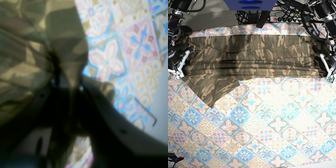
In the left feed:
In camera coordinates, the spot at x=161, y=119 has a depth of 33 centimeters.
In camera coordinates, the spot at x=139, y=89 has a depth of 28 centimeters.
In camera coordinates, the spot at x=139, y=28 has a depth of 27 centimeters.
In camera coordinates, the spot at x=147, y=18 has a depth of 28 centimeters.
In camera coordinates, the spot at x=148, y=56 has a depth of 29 centimeters.
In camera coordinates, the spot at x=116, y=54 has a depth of 24 centimeters.
